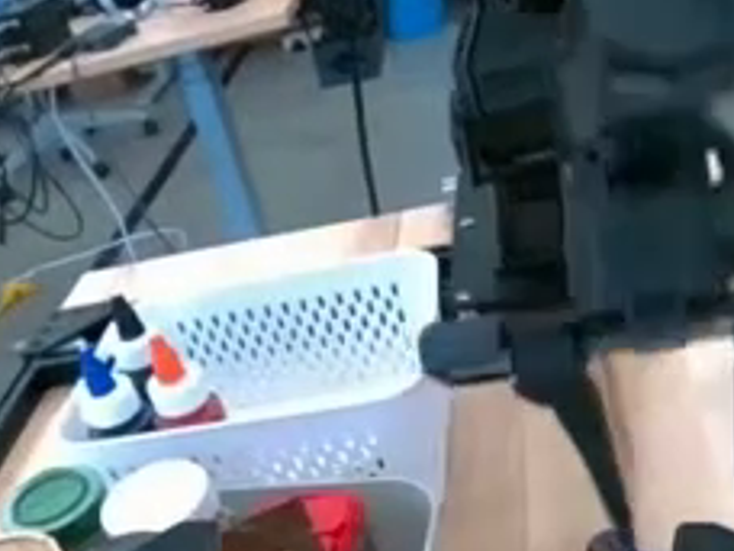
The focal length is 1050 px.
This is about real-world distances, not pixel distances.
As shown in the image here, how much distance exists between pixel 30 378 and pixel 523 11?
46.7 centimetres

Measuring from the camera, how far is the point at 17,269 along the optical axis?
3.36 meters

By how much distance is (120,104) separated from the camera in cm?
419.4

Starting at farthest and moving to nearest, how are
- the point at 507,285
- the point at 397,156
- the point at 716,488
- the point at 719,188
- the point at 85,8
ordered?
1. the point at 397,156
2. the point at 85,8
3. the point at 507,285
4. the point at 716,488
5. the point at 719,188

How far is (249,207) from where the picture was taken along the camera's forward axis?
247.2cm

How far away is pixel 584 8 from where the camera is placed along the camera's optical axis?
339 mm

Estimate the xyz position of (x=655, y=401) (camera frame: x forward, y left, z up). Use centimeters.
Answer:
(55.9, -15.5, -6.8)

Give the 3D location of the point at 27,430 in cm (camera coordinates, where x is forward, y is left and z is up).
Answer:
(69.5, 23.0, -10.5)

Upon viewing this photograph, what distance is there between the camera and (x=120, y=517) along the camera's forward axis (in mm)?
397

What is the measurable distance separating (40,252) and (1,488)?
2920 millimetres

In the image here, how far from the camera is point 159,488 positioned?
0.41 m

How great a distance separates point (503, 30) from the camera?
589 millimetres

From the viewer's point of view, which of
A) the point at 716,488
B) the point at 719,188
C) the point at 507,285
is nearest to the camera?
the point at 719,188

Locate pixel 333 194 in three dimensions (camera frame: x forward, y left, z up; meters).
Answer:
(3.136, 0.102, 0.230)

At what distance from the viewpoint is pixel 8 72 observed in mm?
2061

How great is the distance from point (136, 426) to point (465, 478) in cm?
17.2

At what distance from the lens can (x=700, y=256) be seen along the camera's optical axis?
34.5 cm

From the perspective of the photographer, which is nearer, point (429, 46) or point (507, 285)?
point (507, 285)

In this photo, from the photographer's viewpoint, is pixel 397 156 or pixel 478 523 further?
pixel 397 156

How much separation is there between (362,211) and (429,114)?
0.67 metres

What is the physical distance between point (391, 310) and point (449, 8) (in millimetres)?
3623

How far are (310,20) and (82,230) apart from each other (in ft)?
5.49
